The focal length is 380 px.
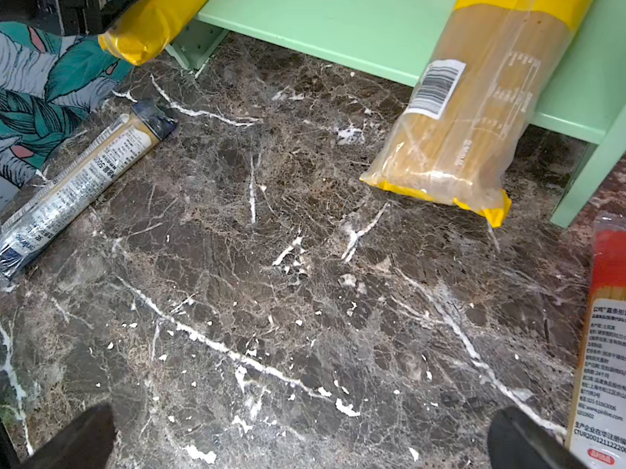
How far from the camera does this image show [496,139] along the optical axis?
198 mm

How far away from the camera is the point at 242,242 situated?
40.9cm

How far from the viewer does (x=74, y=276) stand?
45.5 centimetres

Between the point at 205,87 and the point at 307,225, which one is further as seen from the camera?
the point at 205,87

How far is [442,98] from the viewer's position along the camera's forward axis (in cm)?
21.6

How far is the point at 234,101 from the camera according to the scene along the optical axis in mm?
495

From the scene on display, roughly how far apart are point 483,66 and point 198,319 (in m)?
0.326

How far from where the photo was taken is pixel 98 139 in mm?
492

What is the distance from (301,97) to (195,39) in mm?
196

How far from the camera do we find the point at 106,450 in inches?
3.74

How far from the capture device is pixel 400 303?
34.1 cm

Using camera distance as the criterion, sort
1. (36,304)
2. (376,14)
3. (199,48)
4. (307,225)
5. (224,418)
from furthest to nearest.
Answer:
(199,48) → (36,304) → (307,225) → (224,418) → (376,14)

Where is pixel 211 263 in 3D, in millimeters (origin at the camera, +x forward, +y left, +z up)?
(409, 112, -29)

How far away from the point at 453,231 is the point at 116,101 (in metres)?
0.523

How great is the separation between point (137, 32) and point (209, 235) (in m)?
0.203

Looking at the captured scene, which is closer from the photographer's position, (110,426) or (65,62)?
(110,426)

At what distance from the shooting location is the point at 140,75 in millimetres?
576

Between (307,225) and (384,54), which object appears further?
(307,225)

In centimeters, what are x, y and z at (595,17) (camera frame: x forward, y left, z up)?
(24.7, -18.4, 13.4)

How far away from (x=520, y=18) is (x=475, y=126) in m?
0.079

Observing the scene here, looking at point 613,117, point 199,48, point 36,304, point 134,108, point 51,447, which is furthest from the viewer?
point 199,48

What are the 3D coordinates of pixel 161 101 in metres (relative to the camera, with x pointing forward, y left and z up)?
(0.537, 0.225, 0.184)

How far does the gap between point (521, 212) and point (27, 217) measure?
0.562 m
